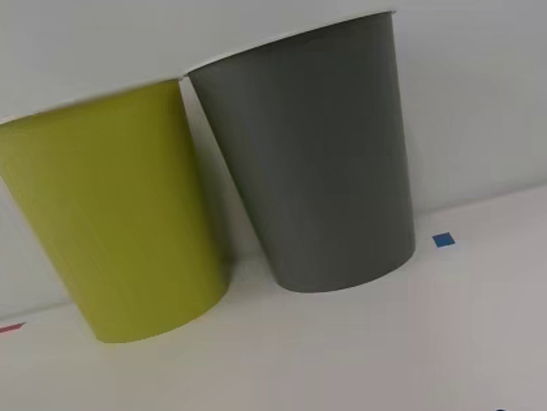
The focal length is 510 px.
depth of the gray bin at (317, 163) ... 448 mm.
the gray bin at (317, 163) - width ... 167 mm.
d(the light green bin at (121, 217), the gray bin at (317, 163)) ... 186 mm.
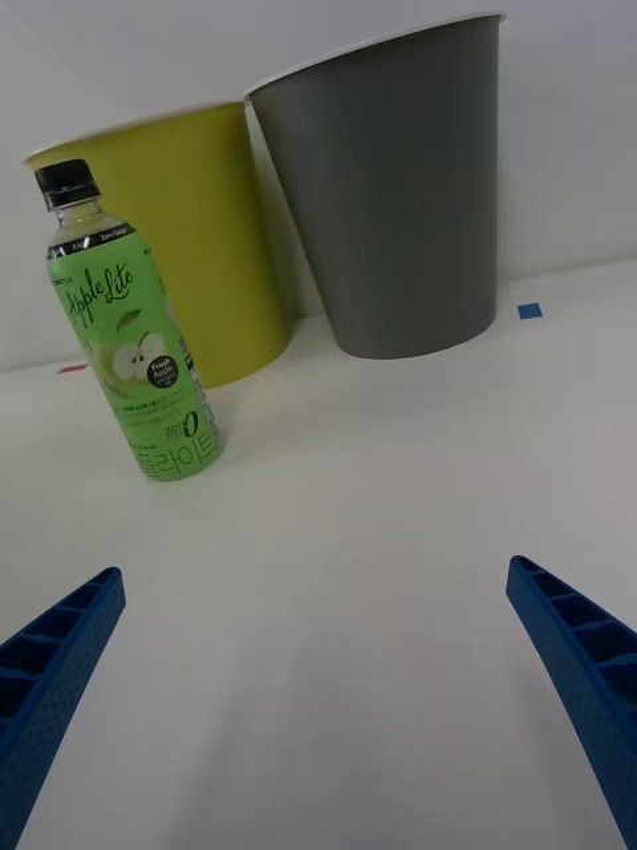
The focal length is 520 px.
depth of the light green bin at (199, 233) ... 441 mm.
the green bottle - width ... 60 mm.
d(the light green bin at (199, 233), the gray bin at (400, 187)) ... 171 mm.
